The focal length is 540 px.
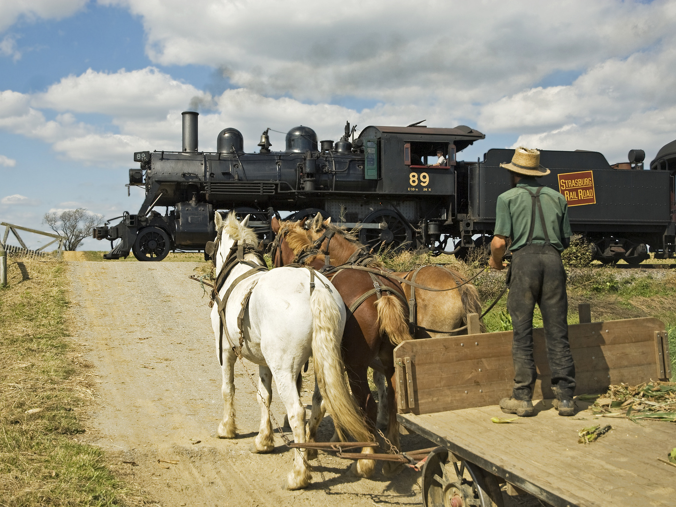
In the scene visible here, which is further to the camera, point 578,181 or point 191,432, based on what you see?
point 578,181

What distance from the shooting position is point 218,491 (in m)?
3.93

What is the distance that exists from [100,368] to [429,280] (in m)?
4.67

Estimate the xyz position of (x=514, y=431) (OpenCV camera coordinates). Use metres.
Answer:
(0.95, 0.96, 2.91)

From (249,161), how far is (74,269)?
5.43m

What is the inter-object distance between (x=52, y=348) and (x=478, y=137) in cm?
1234

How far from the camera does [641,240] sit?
16869mm

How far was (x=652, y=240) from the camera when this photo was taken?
16.8m

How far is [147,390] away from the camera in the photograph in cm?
635

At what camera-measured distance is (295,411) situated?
3925 millimetres

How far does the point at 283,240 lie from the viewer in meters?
5.78

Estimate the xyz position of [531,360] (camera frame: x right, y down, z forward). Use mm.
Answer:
(1172, 649, 3277)

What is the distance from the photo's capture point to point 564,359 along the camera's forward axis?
3273 millimetres

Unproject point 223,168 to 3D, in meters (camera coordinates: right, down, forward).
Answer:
(-3.22, -2.39, 15.01)

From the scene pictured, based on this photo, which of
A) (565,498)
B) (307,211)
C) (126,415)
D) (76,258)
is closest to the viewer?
(565,498)

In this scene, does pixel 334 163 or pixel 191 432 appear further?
pixel 334 163

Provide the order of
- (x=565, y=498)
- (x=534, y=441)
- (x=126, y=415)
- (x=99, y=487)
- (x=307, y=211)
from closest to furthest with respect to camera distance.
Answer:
(x=565, y=498) < (x=534, y=441) < (x=99, y=487) < (x=126, y=415) < (x=307, y=211)

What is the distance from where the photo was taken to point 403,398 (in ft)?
10.1

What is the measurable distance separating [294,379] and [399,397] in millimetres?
1130

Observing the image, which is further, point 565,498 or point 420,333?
point 420,333

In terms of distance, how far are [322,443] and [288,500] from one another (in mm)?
640

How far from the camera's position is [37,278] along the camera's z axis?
1173 centimetres

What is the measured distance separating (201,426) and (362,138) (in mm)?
11991
